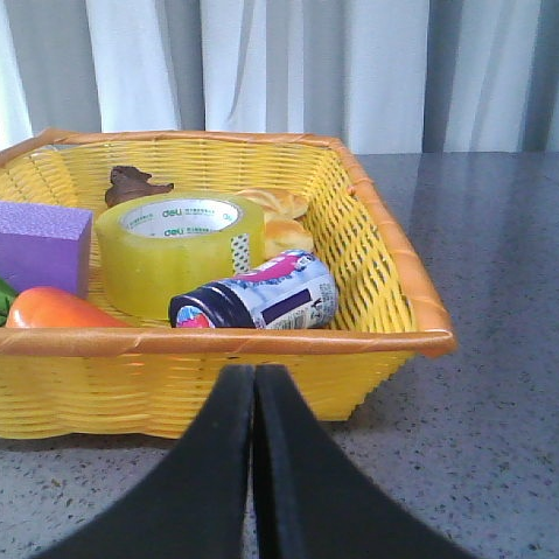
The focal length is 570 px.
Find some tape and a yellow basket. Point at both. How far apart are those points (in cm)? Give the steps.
Tape: at (167, 244), depth ≈ 33.2 cm
Yellow basket: at (141, 378), depth ≈ 22.6 cm
Difference across the image ≈ 5.7 cm
Depth difference = 33.2 - 22.6 = 10.6 cm
Distance = √(difference across the image² + depth difference²) = √(5.7² + 10.6²) = 12.0 cm
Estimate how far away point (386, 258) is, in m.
0.299
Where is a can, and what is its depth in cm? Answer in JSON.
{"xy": [288, 292], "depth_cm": 30.1}
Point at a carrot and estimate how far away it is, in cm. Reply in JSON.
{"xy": [42, 306], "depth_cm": 28.2}
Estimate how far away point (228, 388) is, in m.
0.100
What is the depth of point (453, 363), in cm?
32.1
